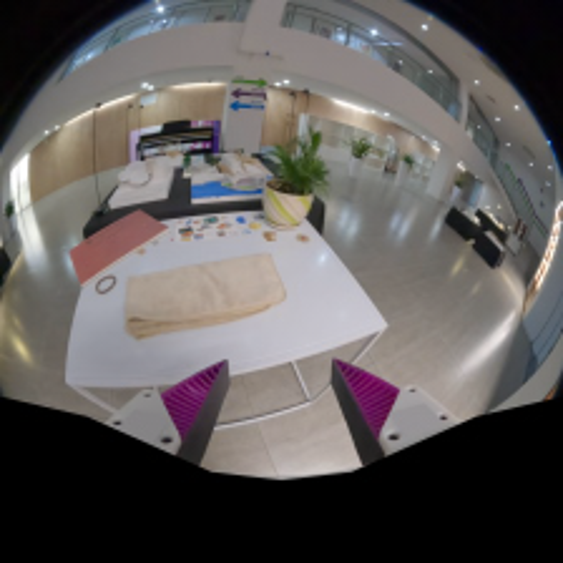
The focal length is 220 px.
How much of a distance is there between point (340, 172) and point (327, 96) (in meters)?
2.557

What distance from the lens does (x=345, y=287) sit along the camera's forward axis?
1.993 ft

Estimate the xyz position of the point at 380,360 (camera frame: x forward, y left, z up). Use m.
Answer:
(1.351, -0.689, -0.557)

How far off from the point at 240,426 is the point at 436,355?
1.577 meters

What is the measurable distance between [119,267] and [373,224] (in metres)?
3.102

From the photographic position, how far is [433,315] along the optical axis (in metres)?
1.751

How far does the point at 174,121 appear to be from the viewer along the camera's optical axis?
267.9 cm

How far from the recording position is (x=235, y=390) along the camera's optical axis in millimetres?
1062

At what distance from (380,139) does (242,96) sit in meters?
5.544

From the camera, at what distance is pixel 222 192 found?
95.0 cm

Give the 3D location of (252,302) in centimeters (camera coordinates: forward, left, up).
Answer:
(48.7, 6.5, -4.9)

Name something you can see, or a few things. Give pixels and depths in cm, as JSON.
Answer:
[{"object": "cluttered desk", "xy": [172, 172], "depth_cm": 112.0}, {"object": "pale pot", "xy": [287, 207], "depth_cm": 68.8}, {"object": "white rectangular table", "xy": [302, 333], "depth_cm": 47.6}, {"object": "beige soft cloth towel", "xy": [207, 295], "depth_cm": 47.8}]

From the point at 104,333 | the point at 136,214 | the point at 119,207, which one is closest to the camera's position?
the point at 104,333

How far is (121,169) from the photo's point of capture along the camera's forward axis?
3.847 m

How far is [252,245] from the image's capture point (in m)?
0.684

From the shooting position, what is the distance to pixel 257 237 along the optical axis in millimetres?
717

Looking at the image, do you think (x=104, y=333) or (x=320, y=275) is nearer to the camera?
(x=104, y=333)
